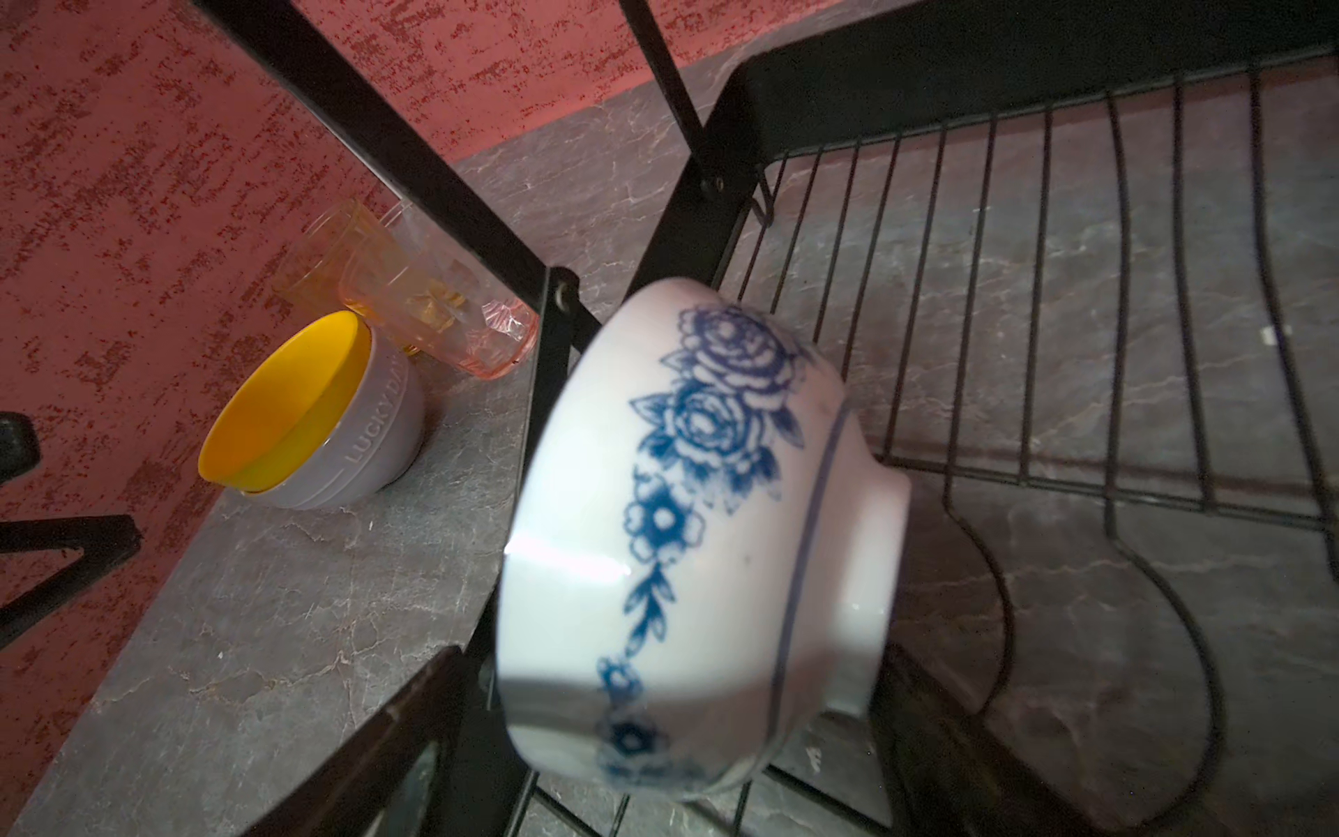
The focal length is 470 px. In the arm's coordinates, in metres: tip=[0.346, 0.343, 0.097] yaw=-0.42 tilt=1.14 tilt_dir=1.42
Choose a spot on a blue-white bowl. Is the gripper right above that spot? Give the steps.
Blue-white bowl: at (694, 523)
Where the gripper would land: (655, 675)
Offset right in the picture ≈ 0.025 m
Offset up in the picture ≈ 0.015 m
Picture right, in the arm's axes = (cos(yaw), sin(yaw)) = (cos(-0.42), sin(-0.42)) = (0.913, -0.408)
Picture up, in the arm's axes = (-sin(yaw), cos(yaw)) = (0.408, 0.913)
Move = offset right * picture right + offset up * picture up = 0.025 * (0.913, -0.408) + 0.015 * (0.408, 0.913) = (0.029, 0.003) m
Goal = tip + move = (0.346, 0.343) + (0.029, 0.003) = (0.375, 0.346) m
Length of the move = sqrt(0.029^2 + 0.003^2) = 0.029 m
Lined up (within 0.02 m)? 0.029 >= 0.02, so no
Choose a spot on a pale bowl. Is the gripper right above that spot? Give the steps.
Pale bowl: at (376, 434)
Where the gripper would land: (655, 675)
Offset right in the picture ≈ -0.197 m
Offset up in the picture ≈ 0.127 m
Picture right, in the arm's axes = (cos(yaw), sin(yaw)) = (cos(-0.42), sin(-0.42)) = (0.913, -0.408)
Picture up, in the arm's axes = (-sin(yaw), cos(yaw)) = (0.408, 0.913)
Move = offset right * picture right + offset up * picture up = -0.197 * (0.913, -0.408) + 0.127 * (0.408, 0.913) = (-0.128, 0.196) m
Goal = tip + move = (0.346, 0.343) + (-0.128, 0.196) = (0.218, 0.539) m
Length of the move = sqrt((-0.128)^2 + 0.196^2) = 0.234 m
Lined up (within 0.02 m)? 0.234 >= 0.02, so no
